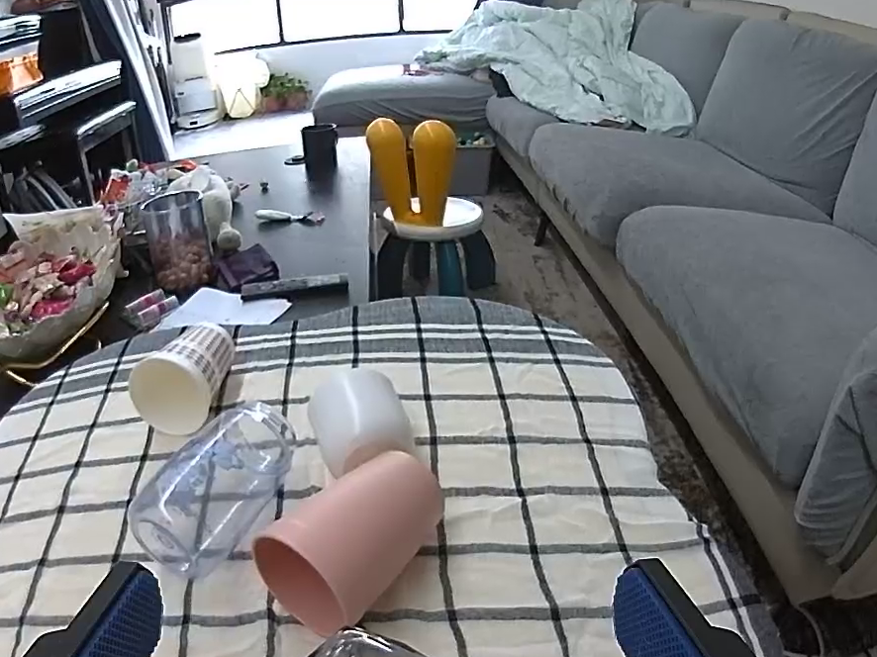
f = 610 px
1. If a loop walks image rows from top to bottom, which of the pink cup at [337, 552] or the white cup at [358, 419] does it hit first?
the white cup
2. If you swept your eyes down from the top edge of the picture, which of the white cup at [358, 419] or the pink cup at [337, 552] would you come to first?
the white cup
